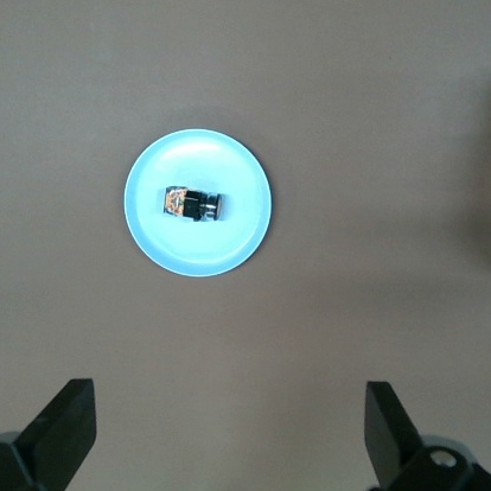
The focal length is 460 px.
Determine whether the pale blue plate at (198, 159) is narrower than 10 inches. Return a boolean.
true
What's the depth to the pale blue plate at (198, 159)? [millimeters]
581
